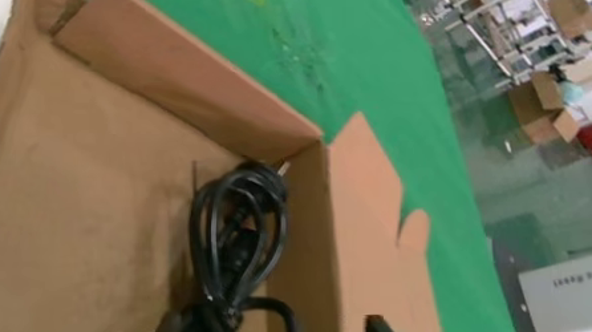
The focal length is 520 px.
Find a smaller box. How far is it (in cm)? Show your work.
Location: (546, 121)
Edges: (527, 82), (556, 139)
Size in pixels = sqrt((556 - 527)^2 + (139 - 82)^2) = 64 px
True size: about 59.6 cm
Depth = focal length * true size / size in pixels = 520 * 59.6 / 64 = 484.2 cm
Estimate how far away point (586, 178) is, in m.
5.592
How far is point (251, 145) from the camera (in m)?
0.350
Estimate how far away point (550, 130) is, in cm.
481.6
